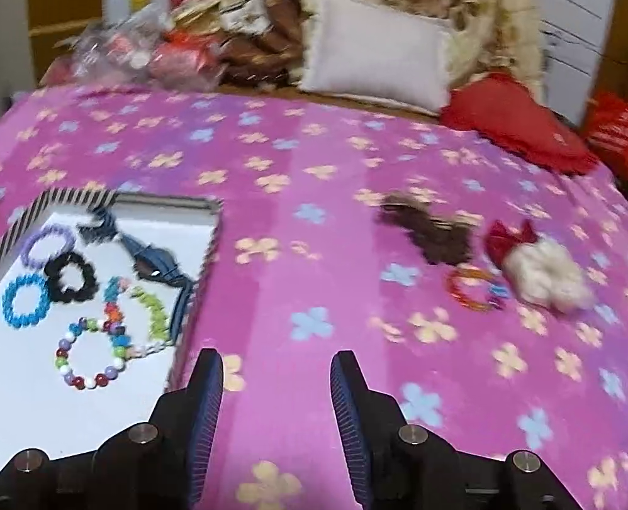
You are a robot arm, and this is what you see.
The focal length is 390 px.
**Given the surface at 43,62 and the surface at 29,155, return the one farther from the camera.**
the surface at 43,62

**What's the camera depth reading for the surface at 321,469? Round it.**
~24 cm

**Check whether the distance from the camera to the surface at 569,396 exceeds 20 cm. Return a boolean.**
true

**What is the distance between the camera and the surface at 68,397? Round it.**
~24 cm

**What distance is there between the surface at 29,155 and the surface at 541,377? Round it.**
~77 cm

